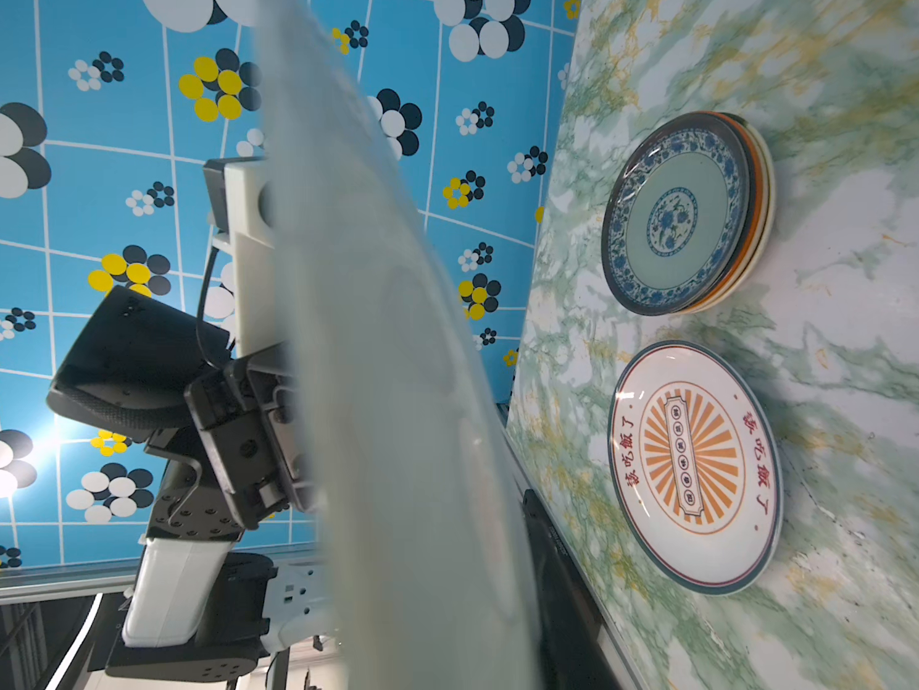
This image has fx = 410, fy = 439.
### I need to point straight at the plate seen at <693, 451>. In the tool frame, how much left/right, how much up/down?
0.169 meters right, 0.150 meters down

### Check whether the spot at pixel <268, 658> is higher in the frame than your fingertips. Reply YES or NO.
NO

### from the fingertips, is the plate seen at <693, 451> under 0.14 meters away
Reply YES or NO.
NO

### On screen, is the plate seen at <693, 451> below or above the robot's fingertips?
above

